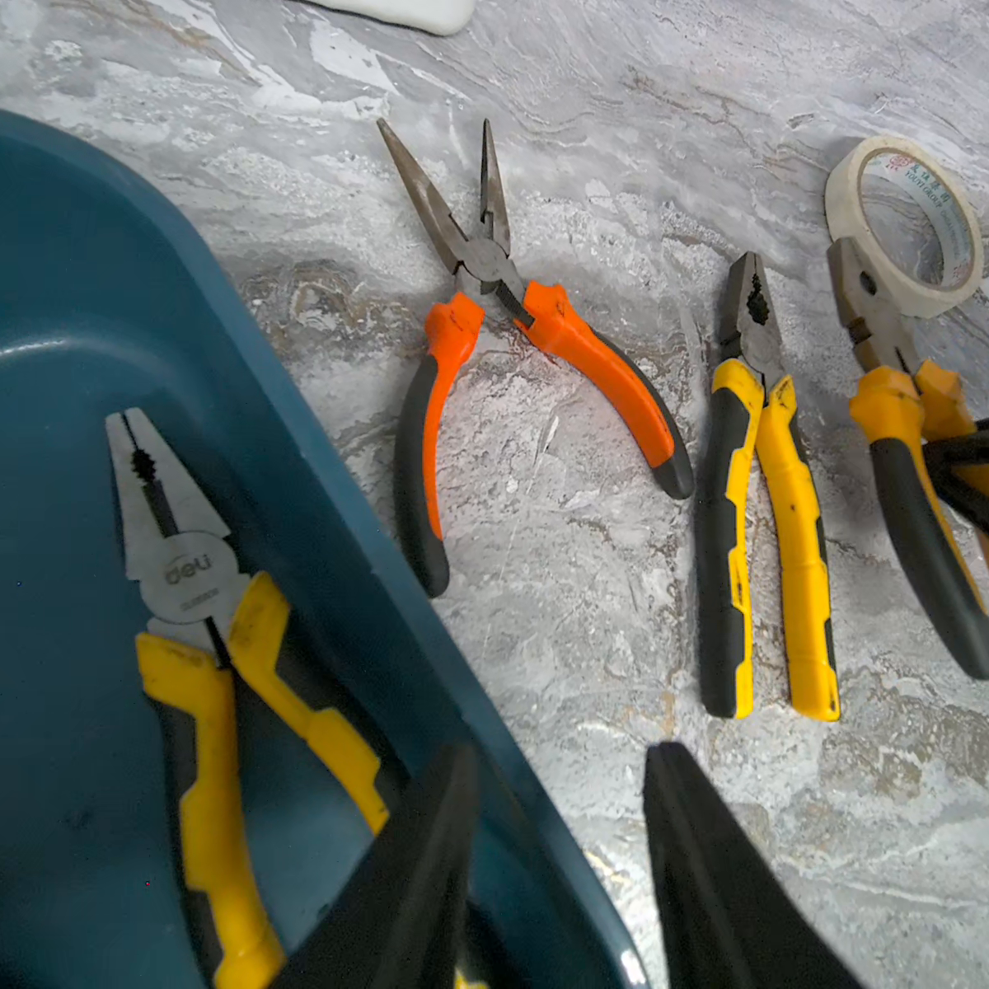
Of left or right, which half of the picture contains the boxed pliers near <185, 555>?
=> left
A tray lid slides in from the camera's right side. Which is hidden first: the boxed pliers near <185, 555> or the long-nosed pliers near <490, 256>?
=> the long-nosed pliers
